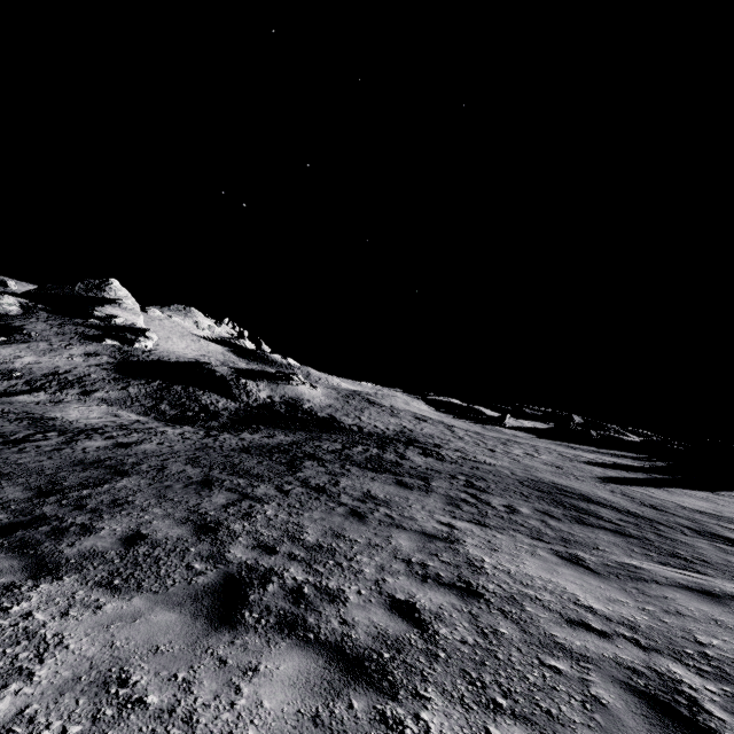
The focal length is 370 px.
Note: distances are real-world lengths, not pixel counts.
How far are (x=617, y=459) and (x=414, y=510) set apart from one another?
3886cm

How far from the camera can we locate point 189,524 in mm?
6266

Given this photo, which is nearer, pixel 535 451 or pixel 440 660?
pixel 440 660

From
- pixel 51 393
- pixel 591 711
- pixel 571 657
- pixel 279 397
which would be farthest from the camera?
pixel 279 397

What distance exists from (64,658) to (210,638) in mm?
1049

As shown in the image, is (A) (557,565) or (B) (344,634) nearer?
(B) (344,634)

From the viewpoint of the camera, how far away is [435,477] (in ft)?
44.4

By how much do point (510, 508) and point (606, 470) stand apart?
18.8 meters

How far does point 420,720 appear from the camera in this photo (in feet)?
8.31

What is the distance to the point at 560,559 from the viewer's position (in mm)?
6672

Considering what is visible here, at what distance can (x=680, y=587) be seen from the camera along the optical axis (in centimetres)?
571

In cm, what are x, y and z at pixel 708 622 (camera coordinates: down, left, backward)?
(317, -424, -456)

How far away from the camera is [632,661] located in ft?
11.5

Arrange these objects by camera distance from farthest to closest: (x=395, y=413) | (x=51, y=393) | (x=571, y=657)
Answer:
(x=395, y=413) > (x=51, y=393) > (x=571, y=657)

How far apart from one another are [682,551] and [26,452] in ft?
58.7

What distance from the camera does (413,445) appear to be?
22.9 m

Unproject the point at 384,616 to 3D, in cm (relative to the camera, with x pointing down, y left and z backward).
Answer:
(267, -19, -393)

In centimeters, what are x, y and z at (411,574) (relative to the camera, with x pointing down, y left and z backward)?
(288, -61, -511)

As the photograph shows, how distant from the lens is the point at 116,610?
3.62 meters

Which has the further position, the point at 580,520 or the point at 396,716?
the point at 580,520

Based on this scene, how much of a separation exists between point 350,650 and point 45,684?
2.24 metres

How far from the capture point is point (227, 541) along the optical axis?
5605 millimetres

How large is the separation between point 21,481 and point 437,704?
1000 centimetres
